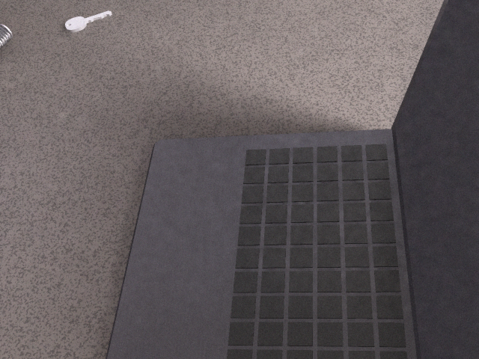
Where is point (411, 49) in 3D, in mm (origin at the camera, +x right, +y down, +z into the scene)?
(158, -120, 564)

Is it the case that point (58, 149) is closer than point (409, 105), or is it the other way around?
point (409, 105)

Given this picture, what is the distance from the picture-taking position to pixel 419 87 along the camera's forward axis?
1.399 ft

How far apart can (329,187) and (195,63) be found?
213 mm

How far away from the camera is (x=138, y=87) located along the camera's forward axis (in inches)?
23.13

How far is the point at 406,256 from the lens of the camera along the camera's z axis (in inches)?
16.23

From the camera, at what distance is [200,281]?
0.43m

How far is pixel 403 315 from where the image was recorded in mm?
388

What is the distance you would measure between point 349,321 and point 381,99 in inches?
8.55

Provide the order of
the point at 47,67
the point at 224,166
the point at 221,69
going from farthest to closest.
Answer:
1. the point at 47,67
2. the point at 221,69
3. the point at 224,166

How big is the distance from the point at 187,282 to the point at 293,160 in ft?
0.43

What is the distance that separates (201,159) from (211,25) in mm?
197

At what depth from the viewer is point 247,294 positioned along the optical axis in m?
0.41

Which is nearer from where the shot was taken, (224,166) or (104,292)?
(104,292)

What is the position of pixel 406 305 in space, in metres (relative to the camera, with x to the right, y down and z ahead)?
(0.107, 0.081, 0.392)

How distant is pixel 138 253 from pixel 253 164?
0.374ft

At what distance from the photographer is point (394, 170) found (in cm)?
46.2

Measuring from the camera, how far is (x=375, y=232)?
0.43 meters

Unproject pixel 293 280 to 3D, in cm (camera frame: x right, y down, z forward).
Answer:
(3.7, 6.9, 41.4)

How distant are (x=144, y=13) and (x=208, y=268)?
1.139 ft

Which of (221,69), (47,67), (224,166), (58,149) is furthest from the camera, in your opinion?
(47,67)

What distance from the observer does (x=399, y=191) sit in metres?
0.45
